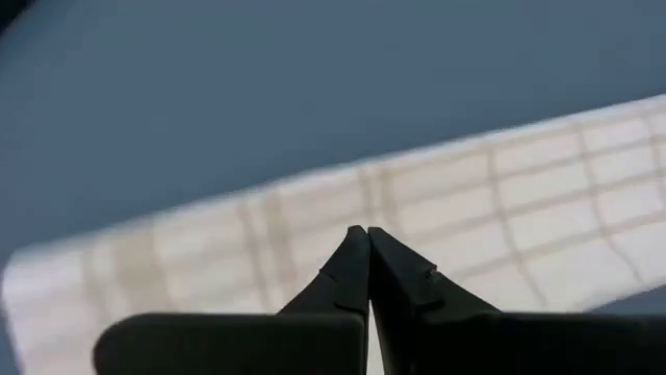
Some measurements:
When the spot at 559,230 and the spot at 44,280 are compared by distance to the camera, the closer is the spot at 44,280.
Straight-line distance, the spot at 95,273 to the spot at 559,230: 28 cm.
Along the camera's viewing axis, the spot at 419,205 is 21 cm out.
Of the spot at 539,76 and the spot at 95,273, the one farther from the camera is the spot at 539,76.
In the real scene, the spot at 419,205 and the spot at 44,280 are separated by 21 cm, point to point.
